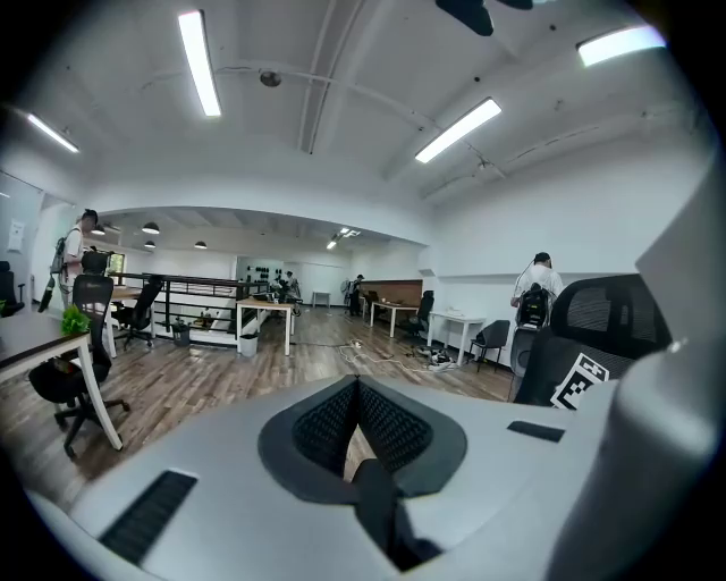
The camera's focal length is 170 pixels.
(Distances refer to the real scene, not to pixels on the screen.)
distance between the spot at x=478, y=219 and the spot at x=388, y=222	1.69 m
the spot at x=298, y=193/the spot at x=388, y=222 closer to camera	the spot at x=298, y=193
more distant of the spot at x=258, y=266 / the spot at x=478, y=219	the spot at x=258, y=266
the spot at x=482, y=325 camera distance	2.59 m
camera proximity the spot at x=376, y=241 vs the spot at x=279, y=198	the spot at x=279, y=198
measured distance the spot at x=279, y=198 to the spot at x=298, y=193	0.33 m
